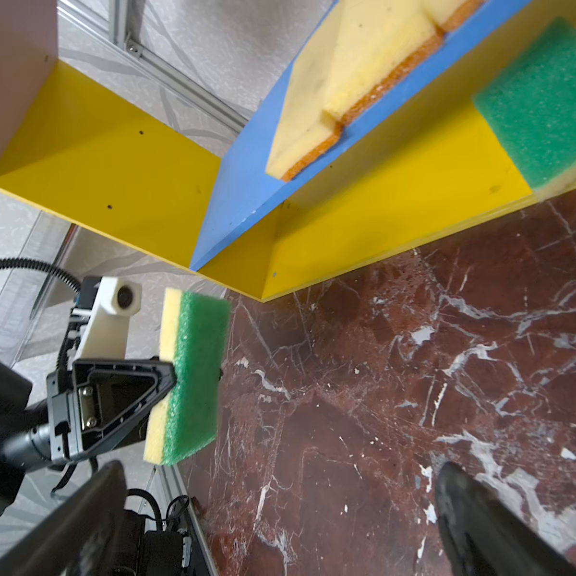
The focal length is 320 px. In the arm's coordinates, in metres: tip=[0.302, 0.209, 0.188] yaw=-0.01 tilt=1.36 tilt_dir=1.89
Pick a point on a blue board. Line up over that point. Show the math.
Blue board: pixel (248, 193)
Where the gripper would land: (556, 524)
Offset right in the picture ≈ -0.099 m
Offset up in the picture ≈ 0.290 m
Picture right, in the arm's axes = (cos(yaw), sin(yaw)) = (cos(-0.01), sin(-0.01)) = (1.000, -0.010)
Picture up, in the arm's axes = (-sin(yaw), cos(yaw)) = (0.010, 1.000)
Move = offset right × picture right + offset up × picture up = -0.099 × (1.000, -0.010) + 0.290 × (0.010, 1.000) = (-0.096, 0.291) m
Target = tip + move = (0.302, 0.209) + (-0.096, 0.291) = (0.206, 0.500) m
Length of the move = √((-0.096)² + 0.291²) = 0.306 m
Lined up before moving (within 0.02 m)? 0.306 ≥ 0.02, so no
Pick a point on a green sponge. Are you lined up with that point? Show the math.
Green sponge: pixel (568, 106)
Where the gripper would land: (556, 524)
Offset right in the picture ≈ 0.125 m
Offset up in the picture ≈ 0.197 m
Picture right, in the arm's axes = (cos(yaw), sin(yaw)) = (cos(-0.01), sin(-0.01)) = (1.000, -0.010)
Picture up, in the arm's axes = (-sin(yaw), cos(yaw)) = (0.010, 1.000)
Move = offset right × picture right + offset up × picture up = 0.125 × (1.000, -0.010) + 0.197 × (0.010, 1.000) = (0.127, 0.196) m
Target = tip + move = (0.302, 0.209) + (0.127, 0.196) = (0.429, 0.405) m
Length of the move = √(0.127² + 0.196²) = 0.234 m
Lined up (within 0.02 m)? 0.234 ≥ 0.02, so no
